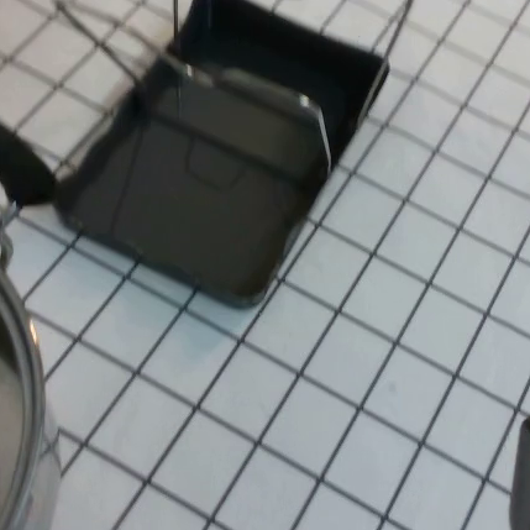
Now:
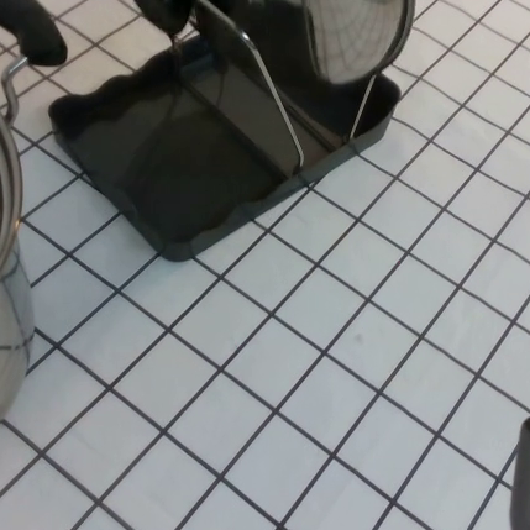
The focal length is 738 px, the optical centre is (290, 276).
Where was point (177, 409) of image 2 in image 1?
[220, 494]
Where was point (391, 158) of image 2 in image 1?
[396, 179]
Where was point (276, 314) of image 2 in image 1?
[304, 373]
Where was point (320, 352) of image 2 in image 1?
[356, 409]
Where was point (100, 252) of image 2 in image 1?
[115, 330]
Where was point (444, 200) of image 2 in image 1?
[458, 219]
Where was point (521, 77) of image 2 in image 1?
[521, 63]
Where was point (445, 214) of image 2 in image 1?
[462, 234]
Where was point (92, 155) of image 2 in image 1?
[88, 220]
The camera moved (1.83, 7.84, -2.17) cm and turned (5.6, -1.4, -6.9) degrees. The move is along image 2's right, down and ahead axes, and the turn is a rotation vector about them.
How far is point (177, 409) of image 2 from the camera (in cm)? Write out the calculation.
Match in image 1: (220, 494)
Lens distortion: small
Without the rotation = (220, 494) rotated by (-5.6, 1.4, 6.9) degrees = (205, 565)
Shift in y = 565 - 409 = 156 px
Pixels from centre = 565 - 276 = 289 px
Depth = (focal length * move down - pixels from centre * move ahead) / shift = (738 * 7.84 - 289 * (-2.17)) / 156 = (5785.92 - (-627.13)) / 156 = 6413.05 / 156 = 41.1 cm
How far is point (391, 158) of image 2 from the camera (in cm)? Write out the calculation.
Match in image 1: (396, 179)
Lens distortion: small
Without the rotation = (396, 179) rotated by (-5.6, 1.4, 6.9) degrees = (420, 266)
Shift in y = 266 - 158 = 108 px
Pixels from centre = 266 - 276 = -10 px
Depth = (focal length * move down - pixels from centre * move ahead) / shift = (738 * 7.84 - (-10) * (-2.17)) / 108 = (5785.92 - 21.7) / 108 = 5764.22 / 108 = 53.4 cm
